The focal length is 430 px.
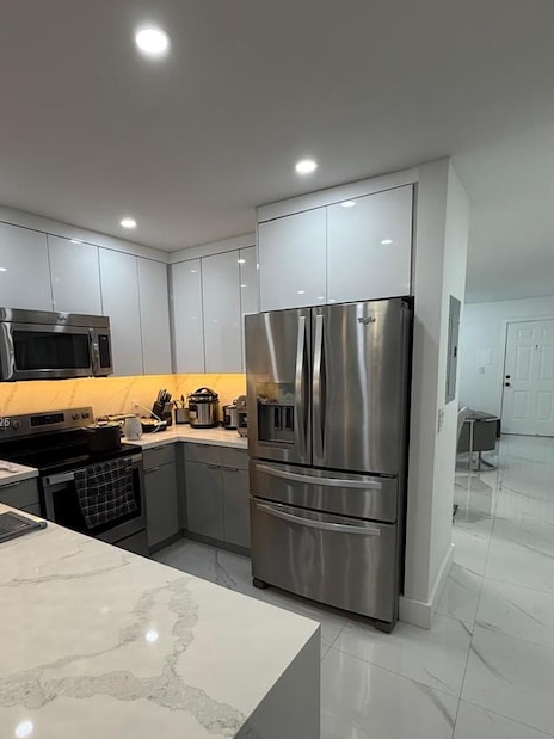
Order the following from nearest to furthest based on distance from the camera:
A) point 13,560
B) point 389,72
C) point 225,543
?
1. point 13,560
2. point 389,72
3. point 225,543

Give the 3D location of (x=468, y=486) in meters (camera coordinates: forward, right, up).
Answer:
(5.06, 2.17, -1.38)

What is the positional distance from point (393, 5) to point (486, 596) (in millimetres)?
2987

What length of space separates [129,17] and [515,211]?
2823mm

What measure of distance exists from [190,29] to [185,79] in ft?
0.72

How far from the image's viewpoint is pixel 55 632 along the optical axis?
821 mm

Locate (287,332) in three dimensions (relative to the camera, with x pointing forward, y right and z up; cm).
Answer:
(257, 4, 19)

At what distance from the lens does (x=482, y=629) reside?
2384mm

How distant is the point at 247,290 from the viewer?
345cm

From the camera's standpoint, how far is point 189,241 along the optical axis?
3585mm

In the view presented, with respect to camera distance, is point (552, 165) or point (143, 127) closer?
point (143, 127)

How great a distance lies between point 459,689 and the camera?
1.93m

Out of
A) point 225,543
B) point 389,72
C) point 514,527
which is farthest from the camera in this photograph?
point 514,527

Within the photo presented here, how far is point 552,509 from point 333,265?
138 inches

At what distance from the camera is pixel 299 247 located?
2.76m

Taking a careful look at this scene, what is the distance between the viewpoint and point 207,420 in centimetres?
371

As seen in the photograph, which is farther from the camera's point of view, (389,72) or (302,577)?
(302,577)

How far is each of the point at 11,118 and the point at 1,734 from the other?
6.73 ft

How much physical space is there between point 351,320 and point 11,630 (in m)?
1.99

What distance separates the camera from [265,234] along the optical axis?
2898mm

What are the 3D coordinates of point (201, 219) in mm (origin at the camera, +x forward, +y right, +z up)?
(3078, -539, 1002)

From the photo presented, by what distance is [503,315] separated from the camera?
27.0ft

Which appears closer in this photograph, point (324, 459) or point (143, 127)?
point (143, 127)
